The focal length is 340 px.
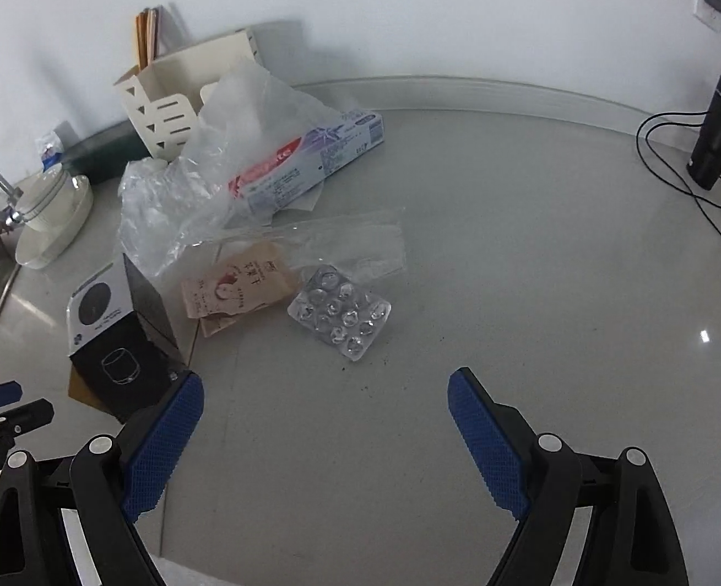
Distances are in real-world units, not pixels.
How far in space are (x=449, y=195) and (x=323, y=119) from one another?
210 millimetres

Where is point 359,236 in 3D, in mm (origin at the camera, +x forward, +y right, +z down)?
(340, -1, -57)

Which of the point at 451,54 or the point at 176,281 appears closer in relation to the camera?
the point at 176,281

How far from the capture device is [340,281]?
0.310 metres

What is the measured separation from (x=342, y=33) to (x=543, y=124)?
0.330 meters

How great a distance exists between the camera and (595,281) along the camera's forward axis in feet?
0.949

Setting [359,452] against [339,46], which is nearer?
[359,452]

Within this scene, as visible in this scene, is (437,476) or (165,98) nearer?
(437,476)

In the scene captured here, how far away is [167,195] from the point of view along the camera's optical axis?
0.340m

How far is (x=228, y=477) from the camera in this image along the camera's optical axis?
0.755ft

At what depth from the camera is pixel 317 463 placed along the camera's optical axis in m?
0.234

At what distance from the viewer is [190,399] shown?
0.319 feet

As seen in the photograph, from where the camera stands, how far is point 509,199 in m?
0.351

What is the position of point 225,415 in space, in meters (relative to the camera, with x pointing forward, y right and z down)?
(0.258, -0.113, 0.105)

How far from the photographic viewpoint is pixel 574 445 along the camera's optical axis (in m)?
0.217

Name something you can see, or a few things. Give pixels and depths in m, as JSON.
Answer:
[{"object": "toothpaste box", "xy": [310, 161], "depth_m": 0.355}, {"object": "empty blister pack", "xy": [340, 315], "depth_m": 0.295}, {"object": "tan snack packet", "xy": [236, 290], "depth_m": 0.292}]

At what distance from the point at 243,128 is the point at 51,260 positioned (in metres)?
0.391

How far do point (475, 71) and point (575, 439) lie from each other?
0.480 meters
